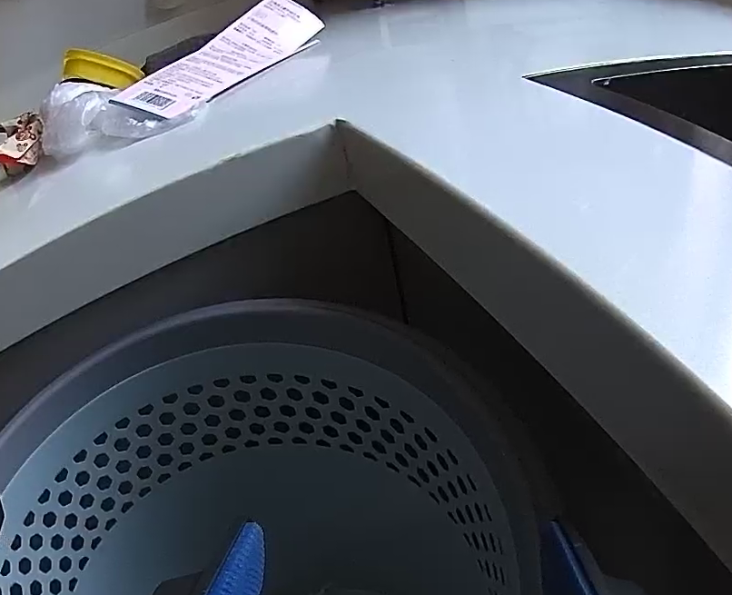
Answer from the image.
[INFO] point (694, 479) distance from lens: 4.0 inches
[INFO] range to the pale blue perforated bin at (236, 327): 10.0 inches
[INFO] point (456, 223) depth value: 6.9 inches
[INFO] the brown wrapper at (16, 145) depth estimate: 12.9 inches
